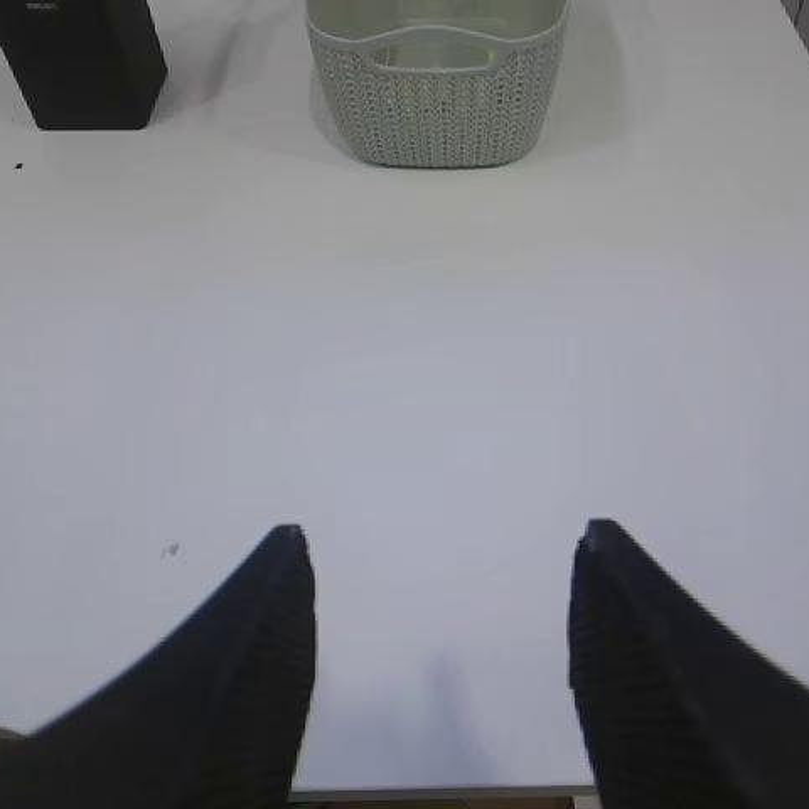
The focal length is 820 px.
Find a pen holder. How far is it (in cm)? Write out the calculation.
Pixel: (73, 66)
Opposite edges: (9, 65), (166, 65)
Size in the image = 166 - 9 = 157 px
Physical size ≈ 10.0 cm
Depth = focal length * physical size / size in the image = 820 * 10.0 / 157 = 52.2 cm
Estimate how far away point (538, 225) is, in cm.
48.8
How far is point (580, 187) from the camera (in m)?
0.508
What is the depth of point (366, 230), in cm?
48.9
